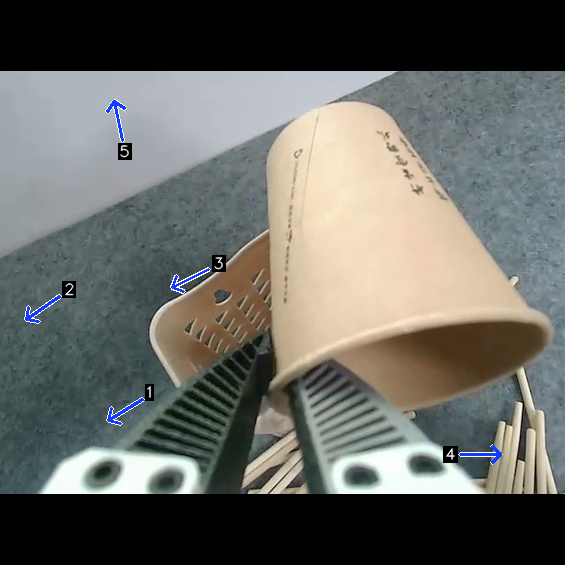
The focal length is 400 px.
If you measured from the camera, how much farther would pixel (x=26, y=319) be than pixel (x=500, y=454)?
120 mm
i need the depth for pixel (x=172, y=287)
387 mm
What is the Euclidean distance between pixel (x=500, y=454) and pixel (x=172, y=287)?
304 mm
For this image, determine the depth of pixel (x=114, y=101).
346 mm
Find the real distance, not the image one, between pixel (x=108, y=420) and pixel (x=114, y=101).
277 mm
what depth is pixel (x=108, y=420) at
347 mm
